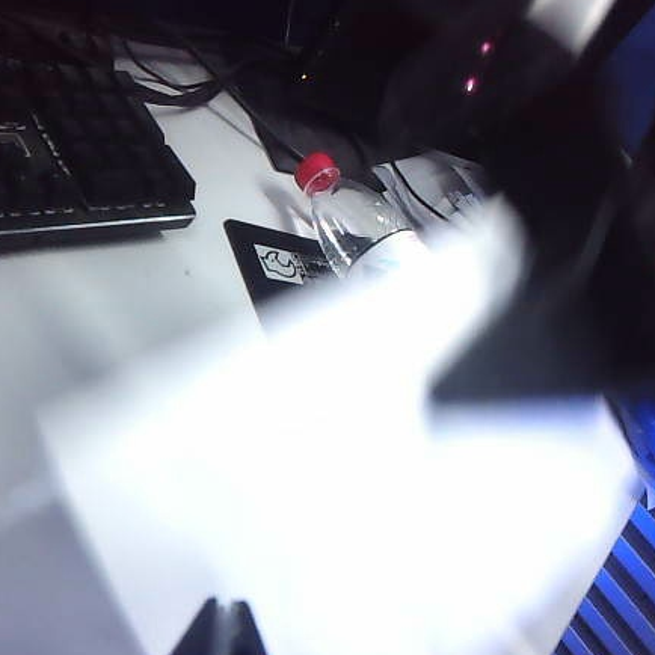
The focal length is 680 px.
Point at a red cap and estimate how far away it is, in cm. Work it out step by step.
Pixel: (317, 171)
Edge pixels: (297, 184), (333, 161)
Apparent span = √((333 - 297)² + (184 - 161)²) = 43 px
Physical span ≈ 3.1 cm
Distance from the camera = focal length × physical span / apparent span = 680 × 3.1 / 43 = 49.0 cm
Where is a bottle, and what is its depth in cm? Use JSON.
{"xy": [350, 213], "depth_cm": 53.9}
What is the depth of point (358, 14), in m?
0.529
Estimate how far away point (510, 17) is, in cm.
19.3
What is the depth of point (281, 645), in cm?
30.0
